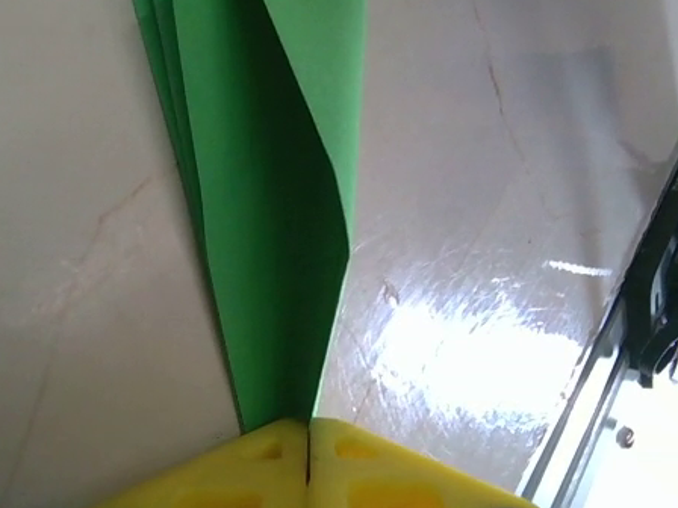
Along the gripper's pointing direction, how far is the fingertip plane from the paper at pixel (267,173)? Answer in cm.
0.9 cm
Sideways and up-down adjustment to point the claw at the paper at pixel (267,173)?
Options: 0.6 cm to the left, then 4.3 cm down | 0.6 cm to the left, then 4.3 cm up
0.6 cm to the left, then 4.3 cm up
